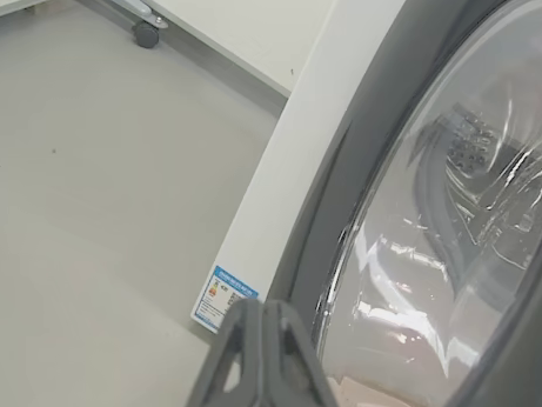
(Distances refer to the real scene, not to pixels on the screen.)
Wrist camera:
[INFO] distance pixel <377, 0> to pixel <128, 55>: 0.776 m.
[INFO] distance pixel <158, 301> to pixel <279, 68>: 0.606 m.
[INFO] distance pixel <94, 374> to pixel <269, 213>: 0.266 m.
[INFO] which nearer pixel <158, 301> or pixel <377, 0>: Pixel <377, 0>.
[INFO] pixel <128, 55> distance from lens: 1.125 m.
